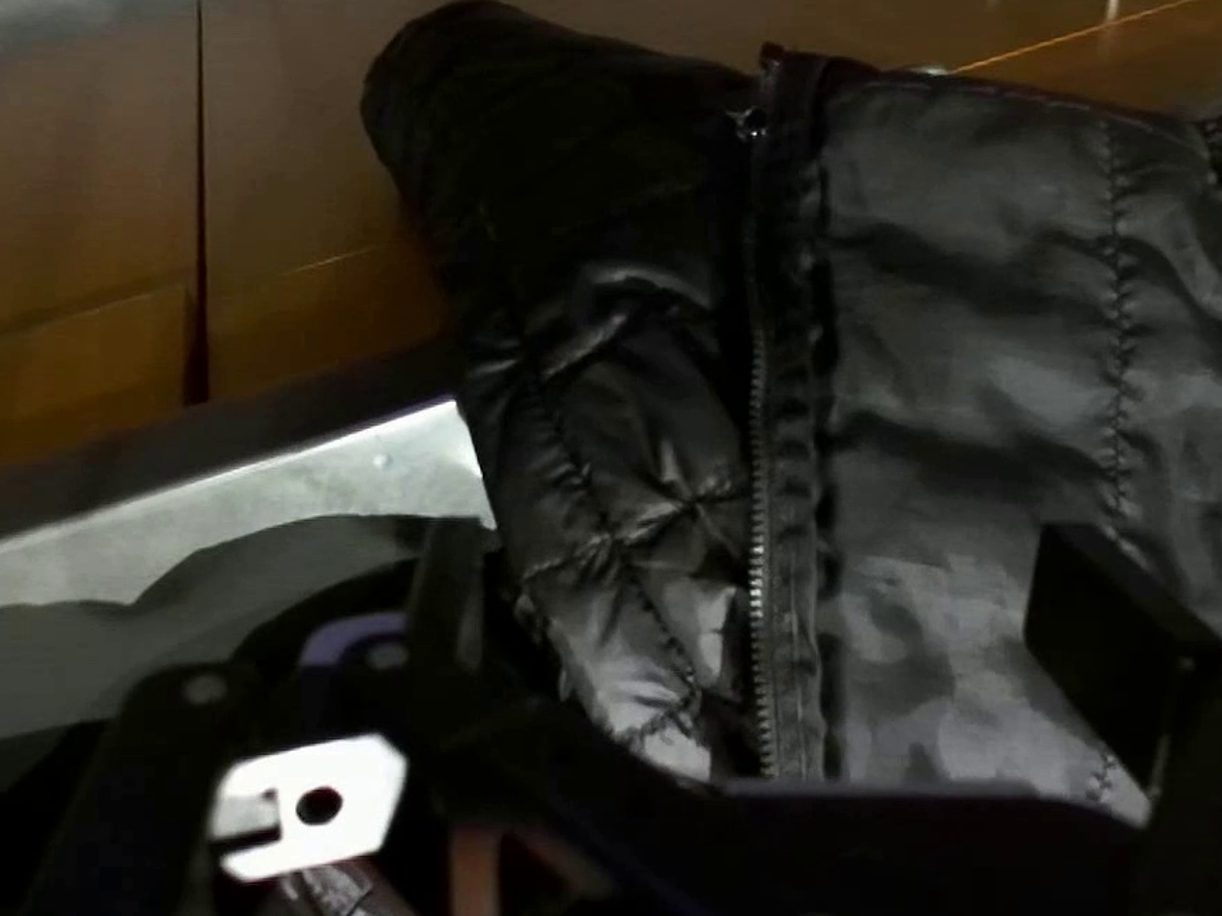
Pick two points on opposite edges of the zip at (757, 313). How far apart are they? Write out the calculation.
Physical size ≈ 19.4 cm
Edge pixels: (756, 745), (758, 79)
Apparent size = √((758 − 756)² + (745 − 79)²) = 666 px
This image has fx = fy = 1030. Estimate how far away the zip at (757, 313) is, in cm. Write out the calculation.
Distance = focal length × physical size ÷ apparent size = 1030 × 19.4 ÷ 666 = 30.0 cm
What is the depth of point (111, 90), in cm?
73.0
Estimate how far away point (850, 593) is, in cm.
25.4
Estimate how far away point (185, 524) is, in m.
0.282
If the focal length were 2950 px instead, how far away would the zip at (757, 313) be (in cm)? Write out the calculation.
Distance = focal length × physical size ÷ apparent size = 2950 × 19.4 ÷ 666 = 85.9 cm
